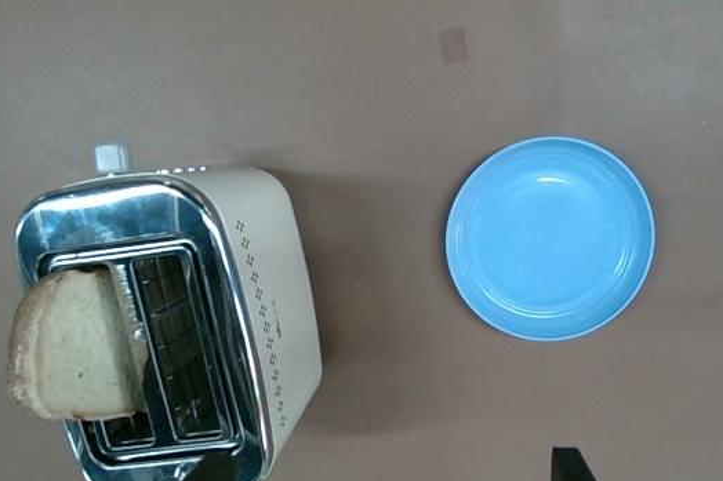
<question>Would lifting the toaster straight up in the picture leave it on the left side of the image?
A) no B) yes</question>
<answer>B) yes</answer>
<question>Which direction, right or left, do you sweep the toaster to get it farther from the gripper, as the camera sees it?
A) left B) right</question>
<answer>A) left</answer>
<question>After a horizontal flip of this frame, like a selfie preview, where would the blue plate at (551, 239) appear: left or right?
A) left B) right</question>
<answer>A) left</answer>
